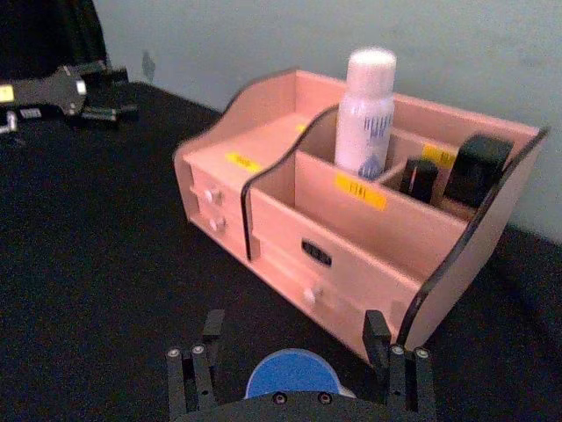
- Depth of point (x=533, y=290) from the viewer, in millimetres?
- Roughly 312mm.
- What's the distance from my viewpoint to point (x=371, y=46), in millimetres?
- It's 429mm away.
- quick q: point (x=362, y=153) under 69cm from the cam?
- yes
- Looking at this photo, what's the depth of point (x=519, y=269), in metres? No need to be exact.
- It's 0.33m away.
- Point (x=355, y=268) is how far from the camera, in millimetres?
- 242mm or so.
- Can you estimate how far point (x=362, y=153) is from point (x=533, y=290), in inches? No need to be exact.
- Around 8in.
